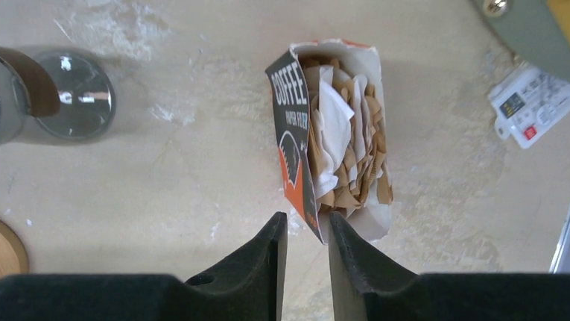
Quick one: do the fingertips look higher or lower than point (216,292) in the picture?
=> higher
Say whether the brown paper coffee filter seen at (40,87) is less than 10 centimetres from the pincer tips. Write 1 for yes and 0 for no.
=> 0
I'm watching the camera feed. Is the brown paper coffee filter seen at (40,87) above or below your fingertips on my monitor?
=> above
